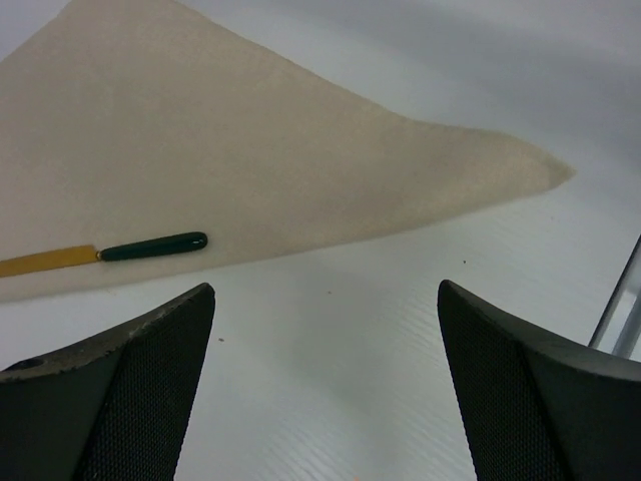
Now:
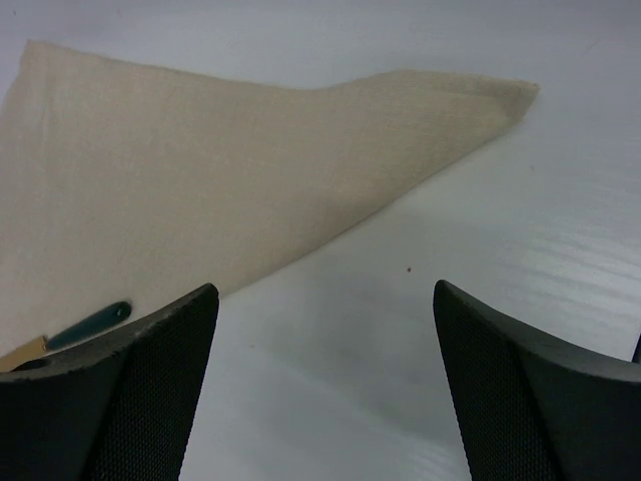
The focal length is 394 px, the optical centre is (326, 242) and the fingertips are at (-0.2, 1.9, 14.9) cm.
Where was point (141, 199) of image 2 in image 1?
[232, 152]
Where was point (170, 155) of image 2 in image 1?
[269, 125]
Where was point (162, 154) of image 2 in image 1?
[261, 121]
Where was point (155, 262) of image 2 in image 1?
[240, 208]
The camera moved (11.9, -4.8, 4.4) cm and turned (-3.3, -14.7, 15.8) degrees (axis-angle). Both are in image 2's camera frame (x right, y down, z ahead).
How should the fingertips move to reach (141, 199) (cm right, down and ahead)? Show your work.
Same point in image 1: (232, 152)
Lens distortion: small
With the camera's turn undone = (232, 152) rotated by (3.3, 14.7, -15.8) degrees = (310, 146)
Shift in x = 310 - 141 = 169 px
Pixels from centre = 310 - 326 = -16 px
Depth = (focal length * move right - pixels from centre * move ahead) / shift = (394 * 11.9 - (-16) * 4.4) / 169 = (4688.6 - (-70.4)) / 169 = 4759 / 169 = 28.2 cm
Right of the camera = (x - centre x) * depth / focal length = (141 - 326) * 28.2 / 394 = -13.2 cm
Down from the camera = (y - centre y) * depth / focal length = (199 - 242) * 28.2 / 394 = -3.1 cm
Offset = (right, down, depth) - fingertips = (-13.2, -3.1, 28.2) - (-0.2, 1.9, 14.9) = (-13.0, -5.0, 13.3) cm
If I closed now, would that point be between the fingertips? no
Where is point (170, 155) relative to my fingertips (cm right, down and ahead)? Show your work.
Same point in image 1: (269, 125)
Lens distortion: small
With the camera's turn undone = (269, 125) rotated by (3.3, 14.7, -15.8) degrees = (336, 108)
Shift in x = 336 - 170 = 166 px
Pixels from centre = 336 - 326 = 10 px
Depth = (focal length * move right - pixels from centre * move ahead) / shift = (394 * 11.9 - 10 * 4.4) / 166 = (4688.6 - 44) / 166 = 4644.6 / 166 = 28.0 cm
Right of the camera = (x - centre x) * depth / focal length = (170 - 326) * 28.0 / 394 = -11.1 cm
Down from the camera = (y - centre y) * depth / focal length = (155 - 242) * 28.0 / 394 = -6.2 cm
Offset = (right, down, depth) - fingertips = (-11.1, -6.2, 28.0) - (-0.2, 1.9, 14.9) = (-10.9, -8.1, 13.1) cm
If I closed now, would that point be between the fingertips? no
